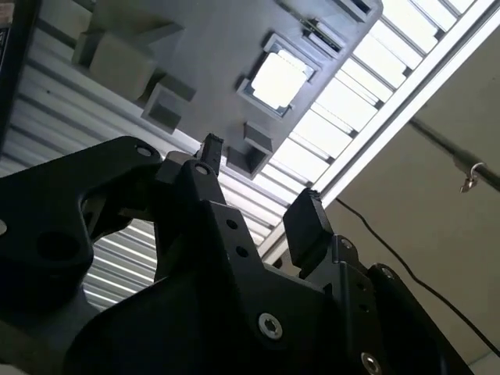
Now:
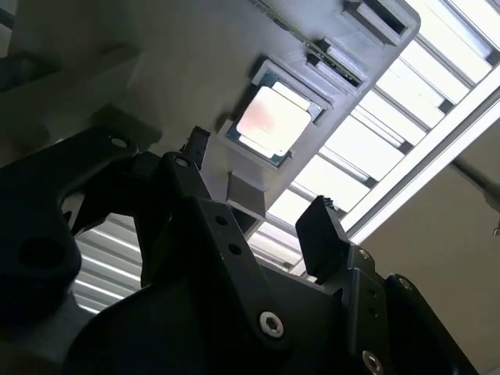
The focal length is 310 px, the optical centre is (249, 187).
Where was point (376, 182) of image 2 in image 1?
[357, 133]
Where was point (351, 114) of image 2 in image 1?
[335, 76]
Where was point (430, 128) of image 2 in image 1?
[396, 88]
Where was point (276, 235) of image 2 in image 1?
[279, 178]
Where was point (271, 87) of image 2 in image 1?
[277, 54]
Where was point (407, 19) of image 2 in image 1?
[371, 3]
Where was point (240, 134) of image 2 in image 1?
[254, 90]
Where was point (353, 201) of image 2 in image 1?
[339, 149]
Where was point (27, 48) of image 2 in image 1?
[101, 24]
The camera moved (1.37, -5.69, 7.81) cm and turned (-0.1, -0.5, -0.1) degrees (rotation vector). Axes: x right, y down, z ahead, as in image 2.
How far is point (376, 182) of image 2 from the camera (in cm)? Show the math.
In image 1: (357, 133)
Lens distortion: small
Without the rotation = (357, 133) rotated by (0.1, 0.5, 0.1) degrees = (360, 132)
Disparity in y = 132 − 182 = -50 px
Pixels from centre = 132 − 187 = -55 px
Depth = (focal length × move down − pixels from centre × move ahead) / disparity = (310 × (-5.69) − (-55) × 7.81) / (-50) = (-1763.9 − (-429.55)) / (-50) = -1334.35 / (-50) = 26.7 cm
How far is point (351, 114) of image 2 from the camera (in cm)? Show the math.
In image 1: (335, 76)
Lens distortion: small
Without the rotation = (335, 76) rotated by (0.1, 0.5, 0.1) degrees = (338, 75)
Disparity in y = 75 − 114 = -39 px
Pixels from centre = 75 − 187 = -112 px
Depth = (focal length × move down − pixels from centre × move ahead) / disparity = (310 × (-5.69) − (-112) × 7.81) / (-39) = (-1763.9 − (-874.72)) / (-39) = -889.18 / (-39) = 22.8 cm
